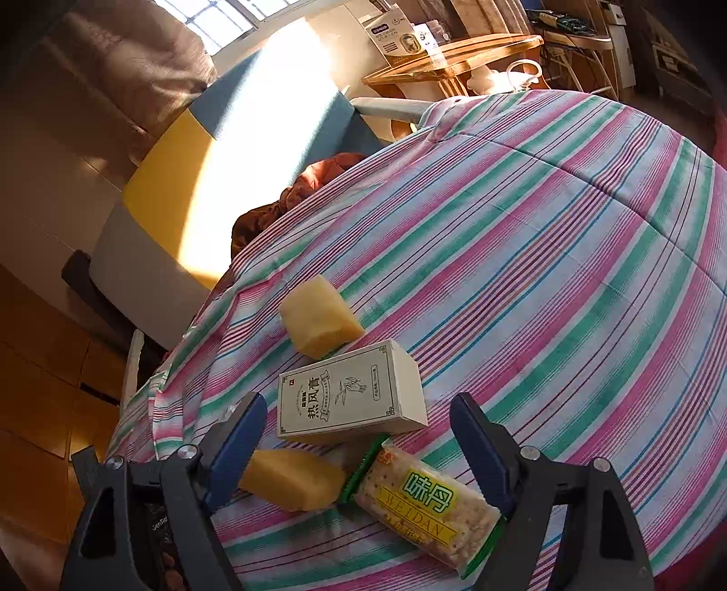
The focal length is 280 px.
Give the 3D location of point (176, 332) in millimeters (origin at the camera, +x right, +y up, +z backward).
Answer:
(-713, -57, -939)

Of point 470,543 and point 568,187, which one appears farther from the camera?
point 568,187

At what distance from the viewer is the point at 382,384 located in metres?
0.162

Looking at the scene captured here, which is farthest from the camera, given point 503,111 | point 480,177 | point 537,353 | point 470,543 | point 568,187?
point 503,111

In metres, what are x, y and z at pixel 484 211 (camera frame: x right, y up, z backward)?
(0.126, 0.105, -0.242)

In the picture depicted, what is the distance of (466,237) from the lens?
0.239 metres

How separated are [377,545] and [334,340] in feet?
0.571

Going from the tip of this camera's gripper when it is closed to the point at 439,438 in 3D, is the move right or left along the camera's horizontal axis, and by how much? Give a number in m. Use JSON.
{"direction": "right", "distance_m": 0.055}

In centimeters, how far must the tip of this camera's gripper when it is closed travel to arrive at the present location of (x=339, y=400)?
4.8

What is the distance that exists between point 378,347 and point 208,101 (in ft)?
2.963

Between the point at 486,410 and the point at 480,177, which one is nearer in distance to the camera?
the point at 486,410

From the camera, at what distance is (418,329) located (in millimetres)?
224

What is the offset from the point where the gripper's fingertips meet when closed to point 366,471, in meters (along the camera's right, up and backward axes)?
(0.006, -0.070, -0.044)

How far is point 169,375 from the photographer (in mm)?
395

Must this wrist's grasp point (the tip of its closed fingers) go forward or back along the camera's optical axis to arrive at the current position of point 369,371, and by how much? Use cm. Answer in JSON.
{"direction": "forward", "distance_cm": 4.2}

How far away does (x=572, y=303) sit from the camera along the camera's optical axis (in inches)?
6.29

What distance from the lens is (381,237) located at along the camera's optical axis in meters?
0.299

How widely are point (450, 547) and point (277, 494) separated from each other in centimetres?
11.5

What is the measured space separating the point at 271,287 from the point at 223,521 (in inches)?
11.94

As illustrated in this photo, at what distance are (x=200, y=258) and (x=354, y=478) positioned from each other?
0.886m

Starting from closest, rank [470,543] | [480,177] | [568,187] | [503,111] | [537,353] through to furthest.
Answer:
[470,543] → [537,353] → [568,187] → [480,177] → [503,111]

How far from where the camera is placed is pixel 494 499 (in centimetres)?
6.1

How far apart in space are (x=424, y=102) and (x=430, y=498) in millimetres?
663

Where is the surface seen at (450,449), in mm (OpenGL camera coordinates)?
(62, -88, -165)

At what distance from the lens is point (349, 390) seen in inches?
6.79

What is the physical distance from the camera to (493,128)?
11.57 inches

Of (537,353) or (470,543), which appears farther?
(537,353)
